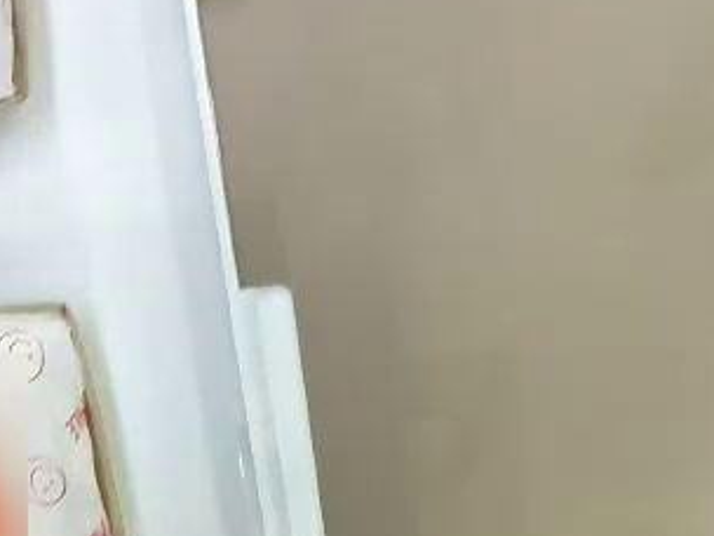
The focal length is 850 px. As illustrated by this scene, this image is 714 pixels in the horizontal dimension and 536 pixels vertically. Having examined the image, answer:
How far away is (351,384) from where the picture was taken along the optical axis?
282 millimetres

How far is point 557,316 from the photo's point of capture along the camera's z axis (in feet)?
0.94

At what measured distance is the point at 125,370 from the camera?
10.47 inches

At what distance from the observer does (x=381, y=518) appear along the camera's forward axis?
28.7 centimetres

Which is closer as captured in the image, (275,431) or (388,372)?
(275,431)

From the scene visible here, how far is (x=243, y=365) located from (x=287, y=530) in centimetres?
5.4

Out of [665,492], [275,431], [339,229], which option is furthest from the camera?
[665,492]

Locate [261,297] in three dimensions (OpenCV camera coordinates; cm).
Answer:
(-2.8, 0.8, 25.0)

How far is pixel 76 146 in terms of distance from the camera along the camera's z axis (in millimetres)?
257

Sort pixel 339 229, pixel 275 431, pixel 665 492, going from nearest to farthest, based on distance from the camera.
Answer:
pixel 275 431 < pixel 339 229 < pixel 665 492

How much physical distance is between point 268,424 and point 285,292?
0.04 meters

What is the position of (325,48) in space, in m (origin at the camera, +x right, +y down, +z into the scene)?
(-0.009, -0.071, 0.270)

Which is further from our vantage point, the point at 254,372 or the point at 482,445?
the point at 482,445

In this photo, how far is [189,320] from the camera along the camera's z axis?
265 mm

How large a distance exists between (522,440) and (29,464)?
170 mm

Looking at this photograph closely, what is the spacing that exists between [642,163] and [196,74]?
153 mm

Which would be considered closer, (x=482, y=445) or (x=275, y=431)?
(x=275, y=431)

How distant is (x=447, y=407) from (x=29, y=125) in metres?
0.17

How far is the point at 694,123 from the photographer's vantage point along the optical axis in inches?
11.29

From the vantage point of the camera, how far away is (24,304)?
26.2 cm

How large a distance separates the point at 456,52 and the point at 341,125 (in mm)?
46

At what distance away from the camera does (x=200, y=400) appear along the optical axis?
0.27 m

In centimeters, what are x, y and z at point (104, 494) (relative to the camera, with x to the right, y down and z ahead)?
(-8.4, 7.5, 26.6)
